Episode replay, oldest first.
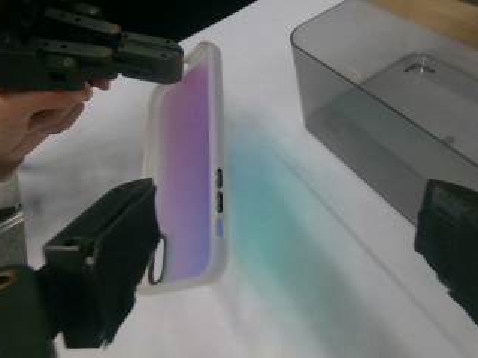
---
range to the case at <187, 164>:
19.1 centimetres
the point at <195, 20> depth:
57.3 centimetres
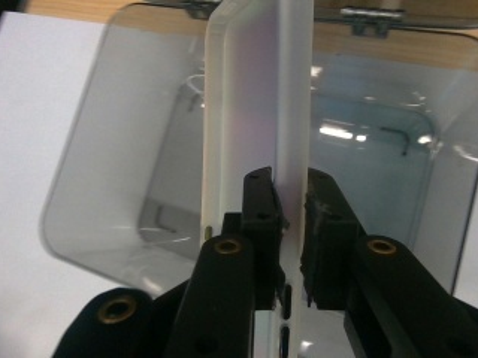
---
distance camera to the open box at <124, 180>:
26.8 centimetres
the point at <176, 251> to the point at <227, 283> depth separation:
22.1 centimetres
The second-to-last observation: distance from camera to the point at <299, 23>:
44.1 centimetres
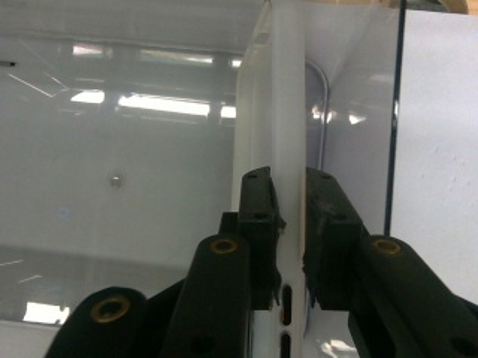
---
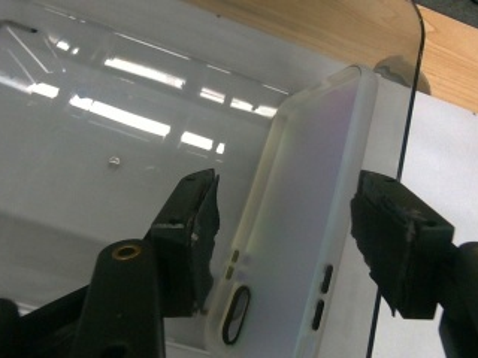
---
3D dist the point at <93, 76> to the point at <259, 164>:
11.2 centimetres
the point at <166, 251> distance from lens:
7.4 centimetres
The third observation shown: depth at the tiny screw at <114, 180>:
18.5 centimetres
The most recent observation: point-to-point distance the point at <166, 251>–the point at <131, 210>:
11.9 centimetres
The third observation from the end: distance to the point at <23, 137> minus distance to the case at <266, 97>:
18.4 centimetres
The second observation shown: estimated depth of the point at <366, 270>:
6.4 centimetres
